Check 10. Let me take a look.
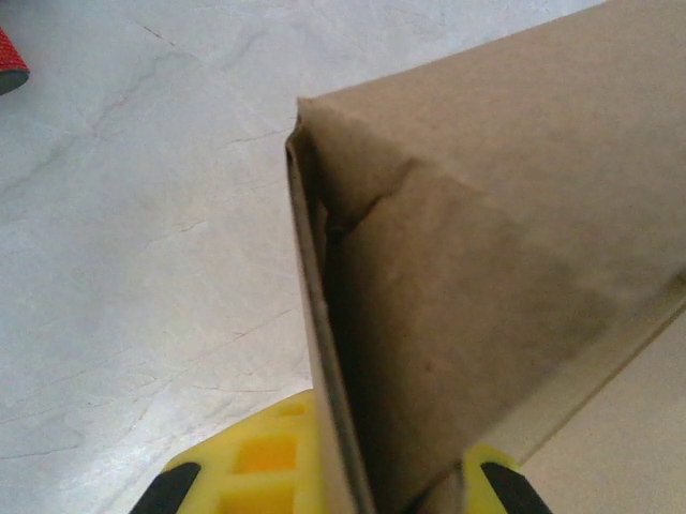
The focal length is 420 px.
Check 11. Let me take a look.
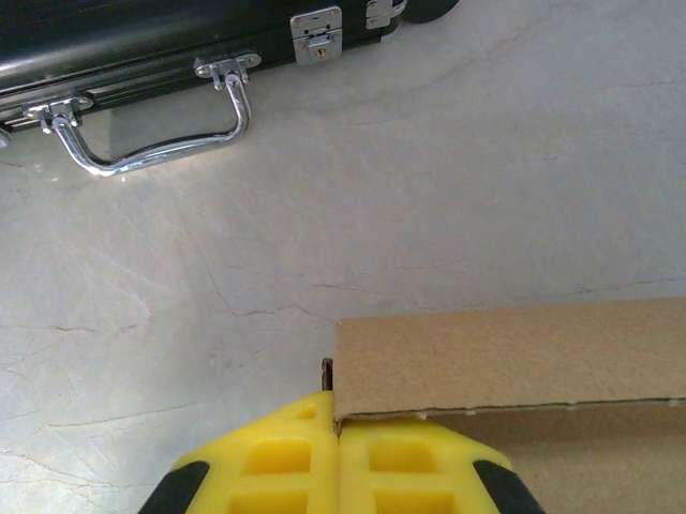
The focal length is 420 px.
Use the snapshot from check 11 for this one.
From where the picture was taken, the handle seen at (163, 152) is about 242 millimetres away.
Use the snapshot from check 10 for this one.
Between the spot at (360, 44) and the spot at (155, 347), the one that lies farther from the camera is the spot at (360, 44).
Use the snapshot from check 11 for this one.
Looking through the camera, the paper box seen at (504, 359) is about 88 millimetres away.
